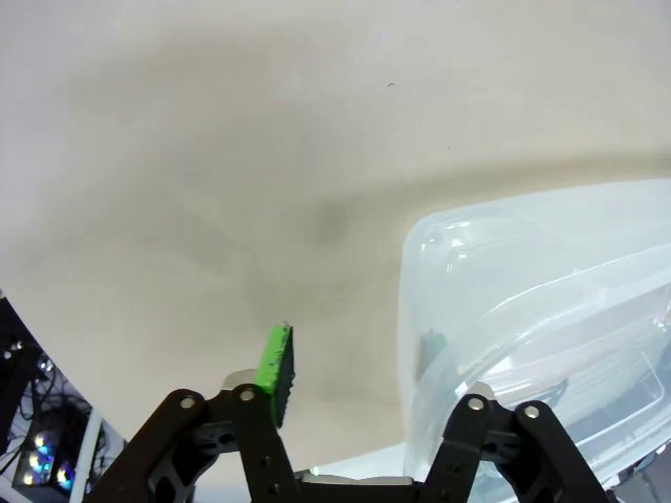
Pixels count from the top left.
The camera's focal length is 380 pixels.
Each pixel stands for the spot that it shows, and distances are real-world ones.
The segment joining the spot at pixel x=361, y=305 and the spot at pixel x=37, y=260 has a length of 18 centimetres.
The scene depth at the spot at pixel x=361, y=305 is 20 centimetres.
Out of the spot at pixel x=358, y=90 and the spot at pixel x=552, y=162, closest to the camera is the spot at pixel x=358, y=90.
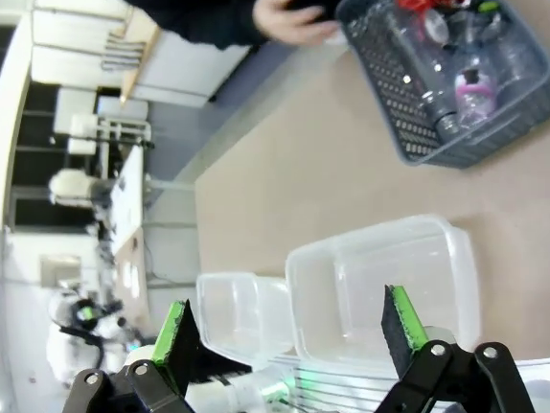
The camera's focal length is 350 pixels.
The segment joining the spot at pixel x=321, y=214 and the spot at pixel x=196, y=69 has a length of 270 centimetres.
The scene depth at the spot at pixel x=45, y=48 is 354 centimetres.
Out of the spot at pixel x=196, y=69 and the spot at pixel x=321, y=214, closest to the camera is the spot at pixel x=321, y=214.
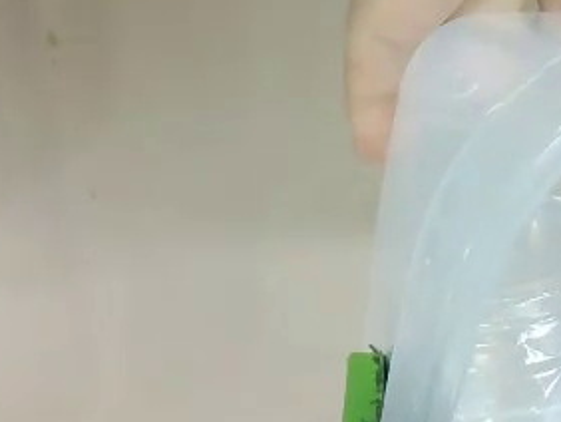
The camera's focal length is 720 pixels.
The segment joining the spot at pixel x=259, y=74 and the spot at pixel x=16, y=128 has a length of 14 centimetres.
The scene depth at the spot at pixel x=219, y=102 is 38 centimetres.
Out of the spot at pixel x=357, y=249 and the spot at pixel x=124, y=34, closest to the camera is the spot at pixel x=124, y=34.
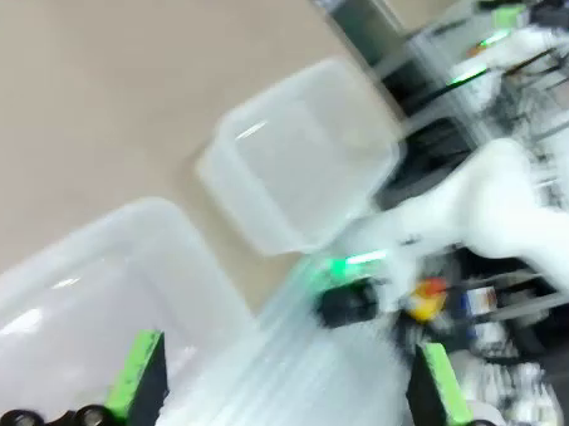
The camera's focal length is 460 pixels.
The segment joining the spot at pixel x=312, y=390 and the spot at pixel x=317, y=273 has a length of 23 centimetres.
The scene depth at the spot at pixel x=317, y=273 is 90 centimetres.
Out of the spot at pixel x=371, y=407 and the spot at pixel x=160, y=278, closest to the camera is the spot at pixel x=160, y=278.
